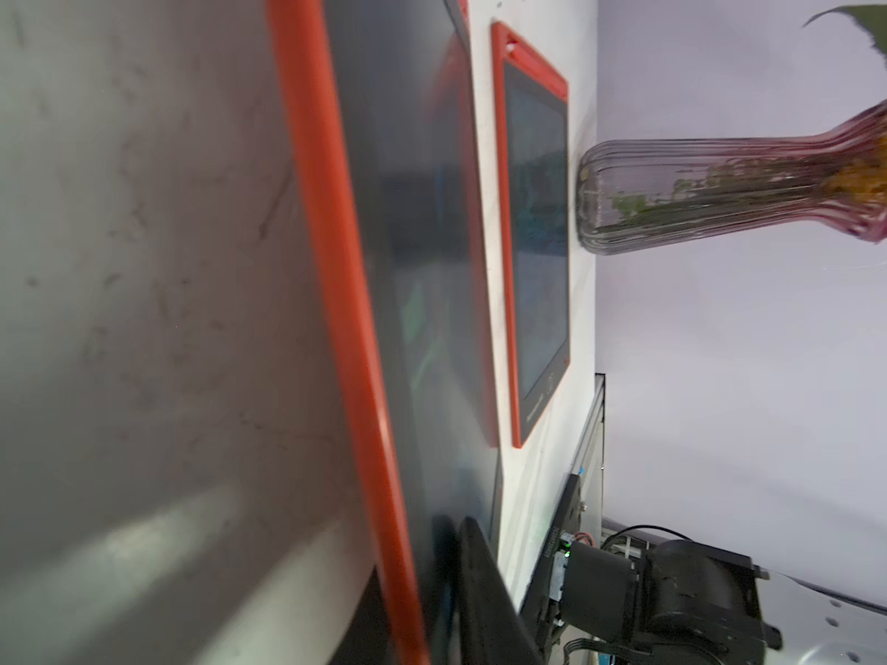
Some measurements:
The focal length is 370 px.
Report the horizontal and vertical correction that brings the gripper in line with the red-framed tablet near 528,84.
5.1 cm to the right, 10.8 cm up.
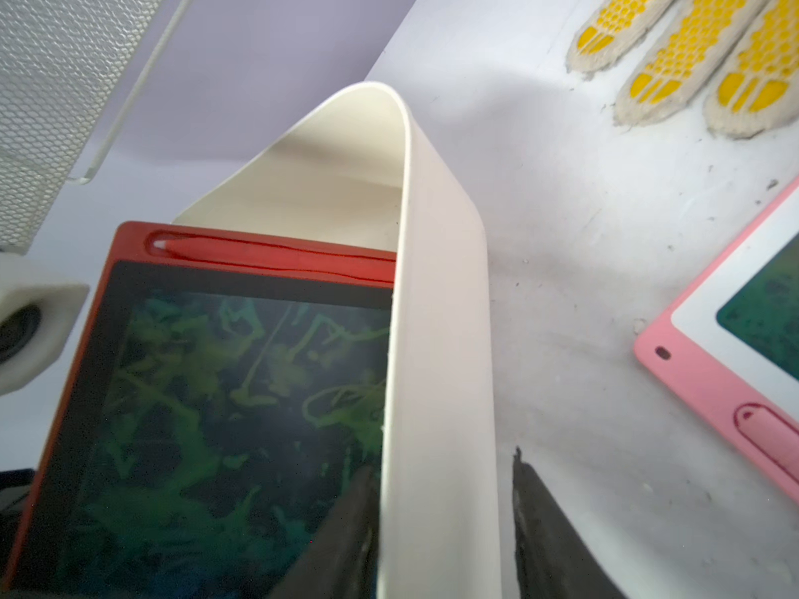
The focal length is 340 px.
Report the horizontal and vertical correction that brings the gripper in line with the tablet near 787,346.
10.3 cm to the right, 3.0 cm up.
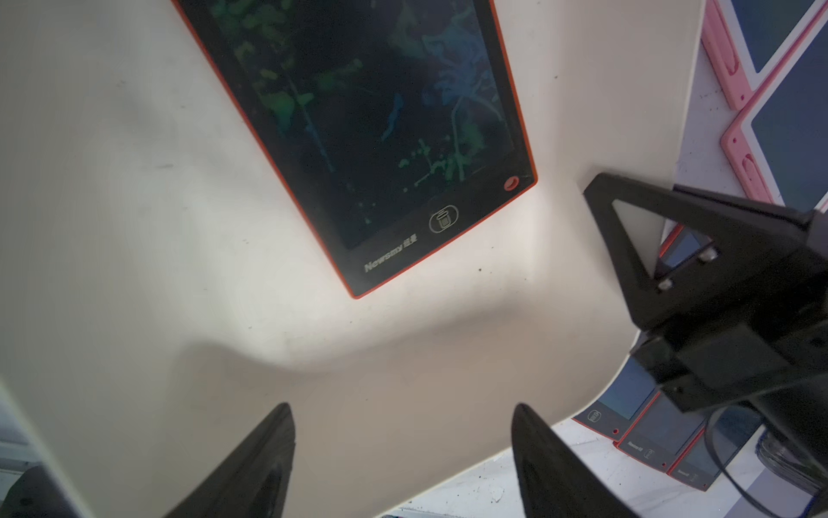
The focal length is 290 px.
Report the horizontal and vertical correction that brings the gripper in line with the tablet near 372,89.
1.8 cm to the left, 9.2 cm up.
